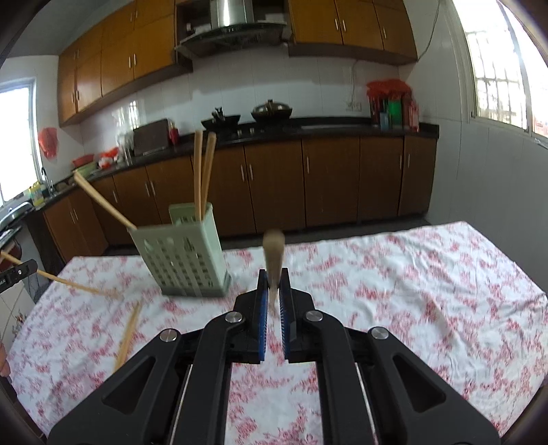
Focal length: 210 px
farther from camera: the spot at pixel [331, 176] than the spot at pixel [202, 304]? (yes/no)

yes

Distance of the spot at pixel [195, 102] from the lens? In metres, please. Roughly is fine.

1.5 m

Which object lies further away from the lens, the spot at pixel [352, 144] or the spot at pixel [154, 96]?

the spot at pixel [154, 96]

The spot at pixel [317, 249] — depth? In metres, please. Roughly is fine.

0.4 m

